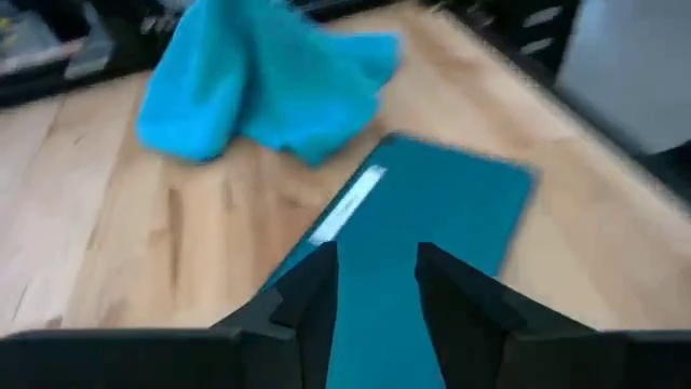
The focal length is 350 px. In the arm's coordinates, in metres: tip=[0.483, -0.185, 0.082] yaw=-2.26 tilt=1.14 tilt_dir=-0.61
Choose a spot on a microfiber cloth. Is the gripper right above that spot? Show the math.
Microfiber cloth: at (262, 77)
Where the gripper would land: (396, 358)
Error right in the picture ~ -0.088 m
Error up in the picture ~ 0.212 m
Picture right, in the arm's axes = (cos(yaw), sin(yaw)) = (cos(-2.26), sin(-2.26)) = (-0.636, -0.772)
Picture up, in the arm's axes = (-sin(yaw), cos(yaw)) = (0.772, -0.636)
Move = error right * picture right + error up * picture up = -0.088 * (-0.636, -0.772) + 0.212 * (0.772, -0.636) = (0.220, -0.067) m
Target = tip + move = (0.483, -0.185) + (0.220, -0.067) = (0.703, -0.252) m
Distance to move = sqrt(0.220**2 + (-0.067)**2) = 0.230 m
Lined up (within 0.02 m)? 0.230 >= 0.02, so no
